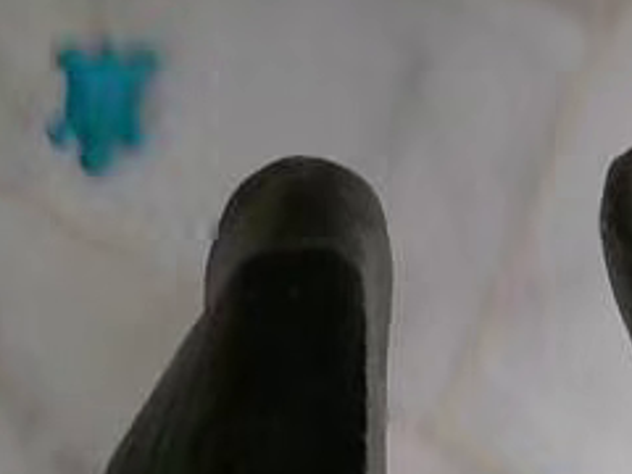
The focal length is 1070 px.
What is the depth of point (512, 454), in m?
0.65
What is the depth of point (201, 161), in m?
0.71
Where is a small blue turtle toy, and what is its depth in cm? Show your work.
Pixel: (109, 80)
Opposite edges: (93, 175), (108, 44)
Size in pixels = √((108 - 93)² + (175 - 44)²) = 132 px
Real size ≈ 9.1 cm
Depth = focal length · real size / size in pixels = 1070 · 9.1 / 132 = 73.8 cm
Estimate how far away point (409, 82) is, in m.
0.72
